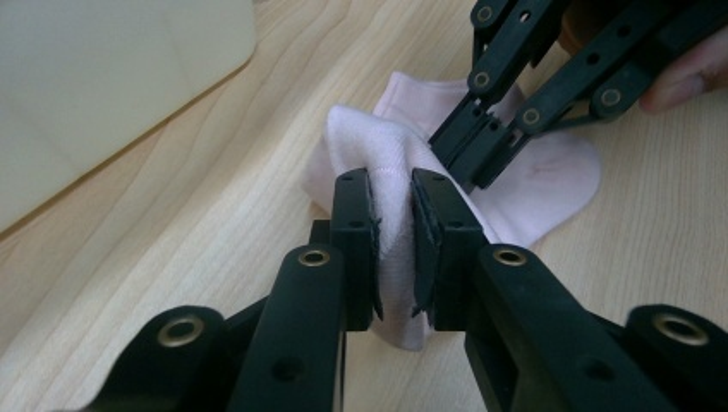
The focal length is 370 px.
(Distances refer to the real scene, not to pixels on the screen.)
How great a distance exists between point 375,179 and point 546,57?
7.12 inches

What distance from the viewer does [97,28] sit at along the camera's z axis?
0.391ft

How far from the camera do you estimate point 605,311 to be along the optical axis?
0.458 ft

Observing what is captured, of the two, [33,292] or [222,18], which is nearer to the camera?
[33,292]

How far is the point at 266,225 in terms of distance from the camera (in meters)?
0.148

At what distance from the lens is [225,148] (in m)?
0.167

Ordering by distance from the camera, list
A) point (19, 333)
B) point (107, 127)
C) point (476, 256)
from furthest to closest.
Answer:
point (107, 127) → point (19, 333) → point (476, 256)

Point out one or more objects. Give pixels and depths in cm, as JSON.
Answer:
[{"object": "sock", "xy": [550, 184], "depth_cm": 16.4}]

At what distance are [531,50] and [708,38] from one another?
0.161 feet

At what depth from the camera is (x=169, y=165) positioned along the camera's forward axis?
0.524 feet

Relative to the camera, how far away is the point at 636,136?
0.189 meters

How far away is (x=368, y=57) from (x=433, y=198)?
148mm

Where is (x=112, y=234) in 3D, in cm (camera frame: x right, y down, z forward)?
(-9.6, 1.1, 14.1)

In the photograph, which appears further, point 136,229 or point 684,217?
point 684,217

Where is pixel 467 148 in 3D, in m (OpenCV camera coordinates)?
(0.038, -0.020, 0.133)

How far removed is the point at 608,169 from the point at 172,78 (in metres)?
0.203

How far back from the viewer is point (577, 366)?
0.146 ft

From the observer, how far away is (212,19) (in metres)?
0.157
